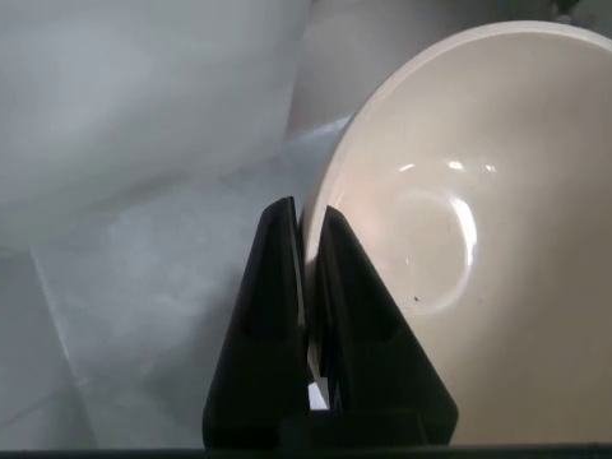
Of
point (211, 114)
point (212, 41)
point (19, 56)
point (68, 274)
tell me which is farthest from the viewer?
point (68, 274)

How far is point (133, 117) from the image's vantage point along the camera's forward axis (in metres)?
0.318

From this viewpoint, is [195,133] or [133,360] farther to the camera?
[133,360]

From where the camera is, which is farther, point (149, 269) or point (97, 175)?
point (149, 269)

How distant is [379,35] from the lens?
25.18 inches

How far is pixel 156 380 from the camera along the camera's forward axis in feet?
2.242

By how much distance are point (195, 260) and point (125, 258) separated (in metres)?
0.117

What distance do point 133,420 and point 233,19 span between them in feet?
2.200

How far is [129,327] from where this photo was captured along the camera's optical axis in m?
0.675

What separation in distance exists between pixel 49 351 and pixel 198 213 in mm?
314

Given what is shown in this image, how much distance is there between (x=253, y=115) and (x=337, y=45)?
0.269 metres

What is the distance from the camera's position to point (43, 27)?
19.0cm

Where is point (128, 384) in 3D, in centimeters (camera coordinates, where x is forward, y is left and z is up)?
(67.6, 30.2, -26.3)

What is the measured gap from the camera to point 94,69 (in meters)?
0.238

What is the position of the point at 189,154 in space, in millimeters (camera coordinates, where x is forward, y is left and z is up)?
(469, 134, 85)

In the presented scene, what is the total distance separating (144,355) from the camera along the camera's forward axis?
0.680 m

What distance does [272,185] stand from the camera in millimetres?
721

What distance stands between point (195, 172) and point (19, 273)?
31.0 cm

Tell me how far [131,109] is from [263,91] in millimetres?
126

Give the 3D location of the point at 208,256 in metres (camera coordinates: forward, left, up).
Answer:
(0.699, 0.168, -0.047)

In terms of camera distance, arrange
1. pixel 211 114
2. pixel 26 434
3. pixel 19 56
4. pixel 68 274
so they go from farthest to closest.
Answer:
pixel 68 274 > pixel 26 434 > pixel 211 114 > pixel 19 56

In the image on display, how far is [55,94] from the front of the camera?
0.797 ft

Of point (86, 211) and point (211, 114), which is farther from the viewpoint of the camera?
point (86, 211)
